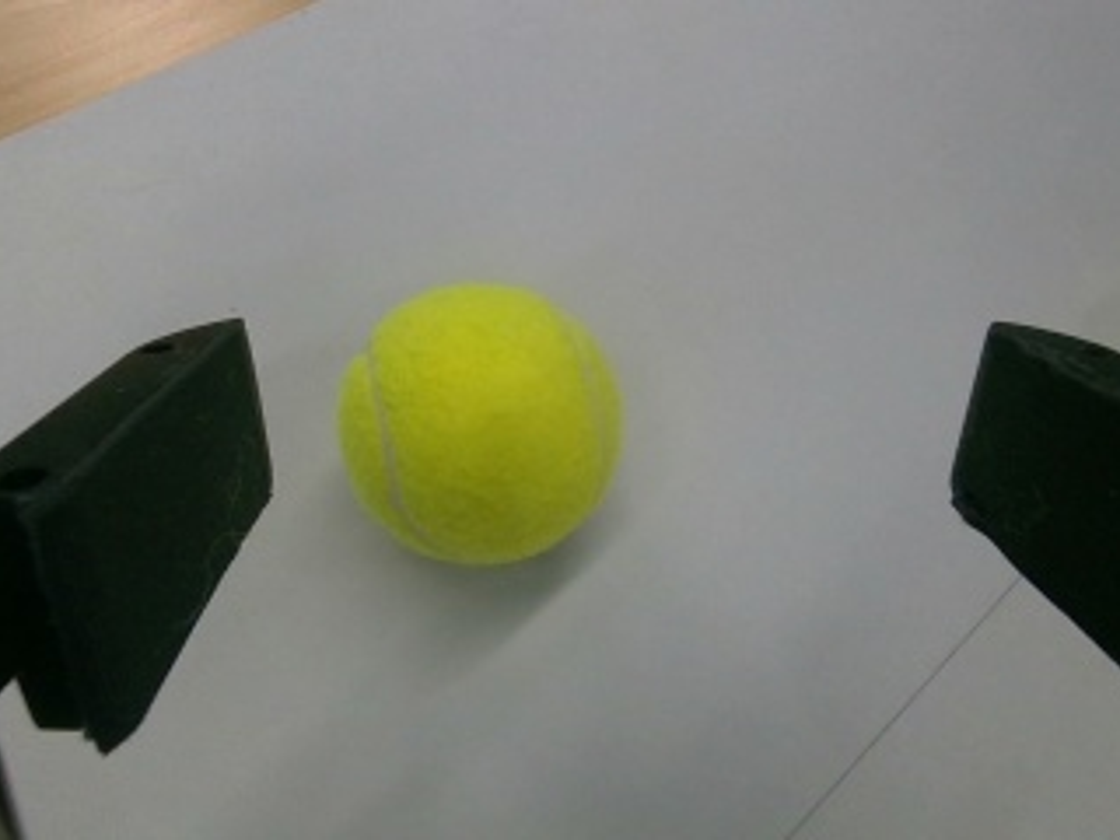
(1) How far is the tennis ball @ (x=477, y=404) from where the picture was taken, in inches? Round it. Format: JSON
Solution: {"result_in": 6}
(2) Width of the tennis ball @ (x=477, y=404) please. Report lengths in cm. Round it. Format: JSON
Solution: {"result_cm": 6}
